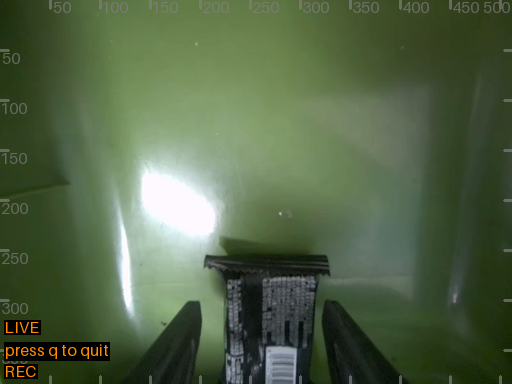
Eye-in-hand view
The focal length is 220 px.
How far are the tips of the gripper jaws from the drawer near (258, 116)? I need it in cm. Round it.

Approx. 8 centimeters

